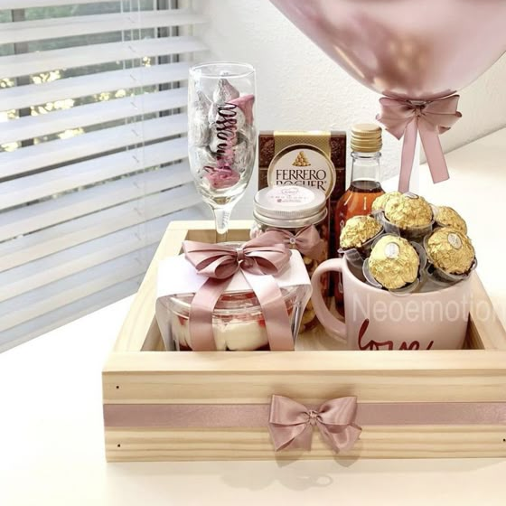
Can you estimate how long the small glass jar with lid is in centimetres? Round it. Just the number.
=> 11
Can you estimate how long the mini liquor bottle is in centimetres? Round it. Just the number.
=> 16
Depth estimate for the mini liquor bottle, please. Measure in centimetres. Round it. Just the number.
=> 93
Ignore everything else; how wide is the champagne flute glass in centimetres? Round it. Just the number.
=> 5
how wide the small glass jar with lid is in centimetres? Round it. Just the number.
=> 6
